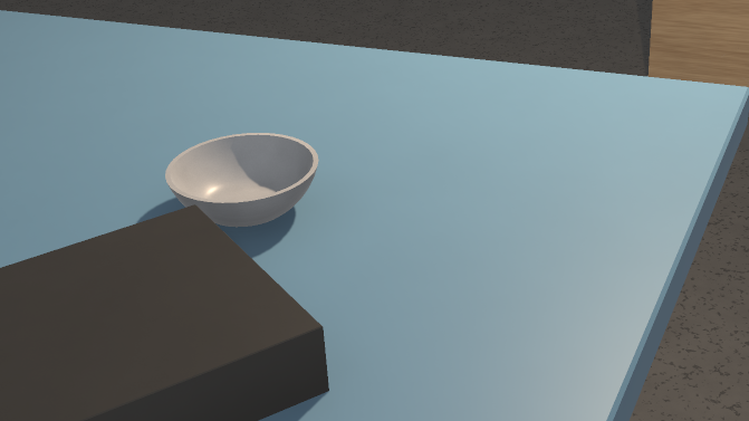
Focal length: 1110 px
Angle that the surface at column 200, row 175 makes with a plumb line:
36°
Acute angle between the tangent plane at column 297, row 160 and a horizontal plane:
62°
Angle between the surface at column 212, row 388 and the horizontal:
90°
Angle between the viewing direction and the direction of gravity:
61°
